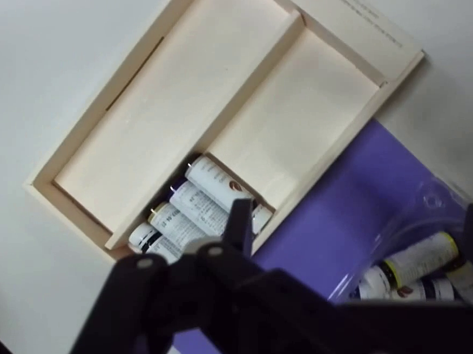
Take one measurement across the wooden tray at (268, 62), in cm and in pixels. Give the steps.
Real size ≈ 18.2 cm
Opposite edges: (135, 44), (309, 190)
Size in the image = √((309 − 135)² + (190 − 44)²) = 227 px
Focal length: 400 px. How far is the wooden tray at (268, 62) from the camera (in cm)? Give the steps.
Depth = focal length × real size / size in the image = 400 × 18.2 / 227 = 32.1 cm
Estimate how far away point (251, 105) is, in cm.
33.1
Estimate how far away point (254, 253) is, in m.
0.335
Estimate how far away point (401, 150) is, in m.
0.327
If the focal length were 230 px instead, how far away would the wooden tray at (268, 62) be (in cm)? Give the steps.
Depth = focal length × real size / size in the image = 230 × 18.2 / 227 = 18.4 cm
